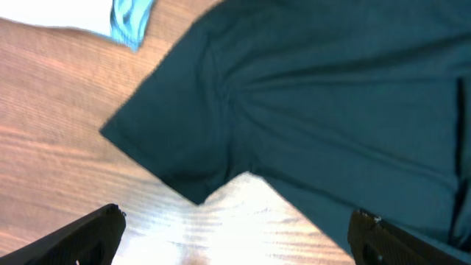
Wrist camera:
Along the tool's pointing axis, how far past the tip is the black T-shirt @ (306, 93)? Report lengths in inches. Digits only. 9.4
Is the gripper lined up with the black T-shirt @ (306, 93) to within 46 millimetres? No.
